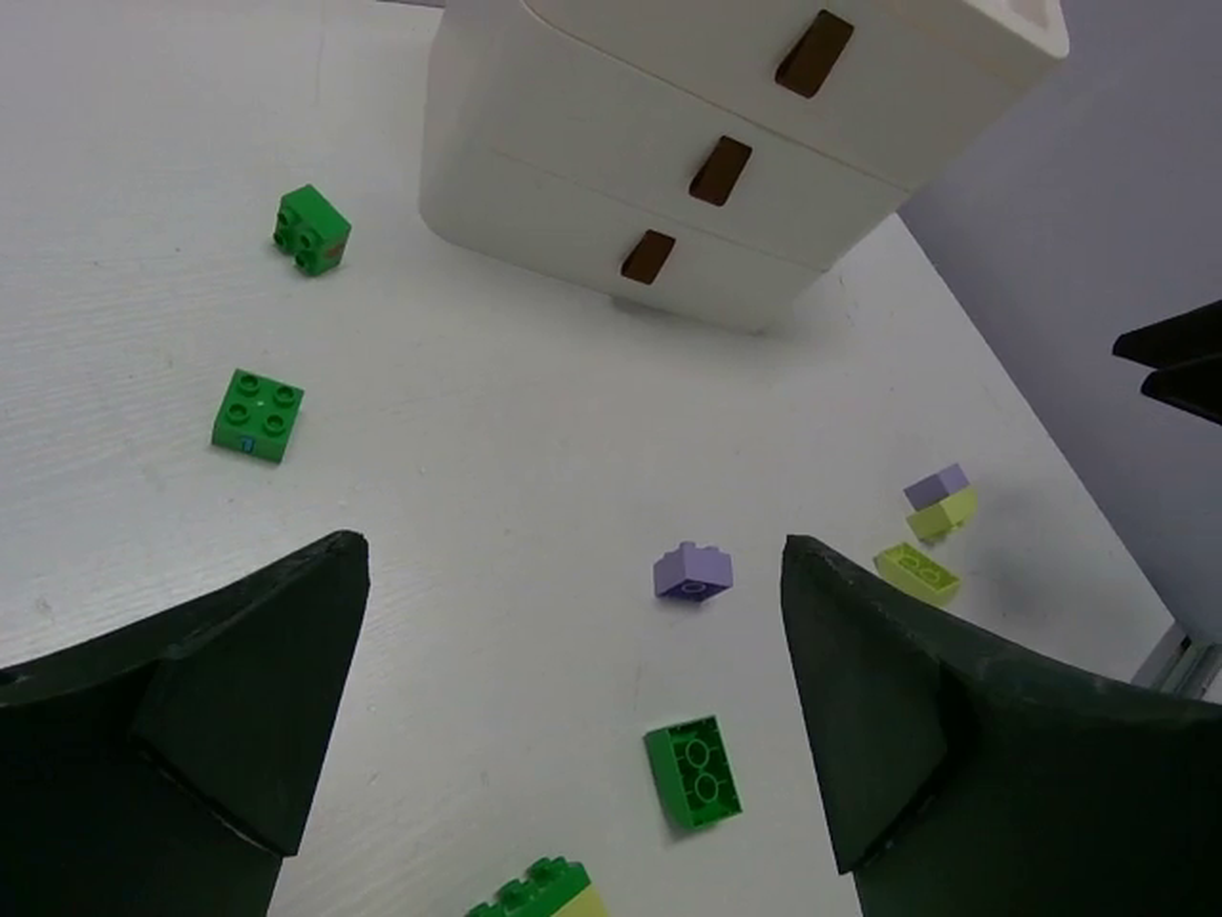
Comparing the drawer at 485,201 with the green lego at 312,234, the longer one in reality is the drawer.
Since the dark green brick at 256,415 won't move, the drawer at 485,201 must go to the left in the image to meet it.
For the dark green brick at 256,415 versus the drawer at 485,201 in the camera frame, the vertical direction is down.
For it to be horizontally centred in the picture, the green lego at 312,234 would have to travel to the right.
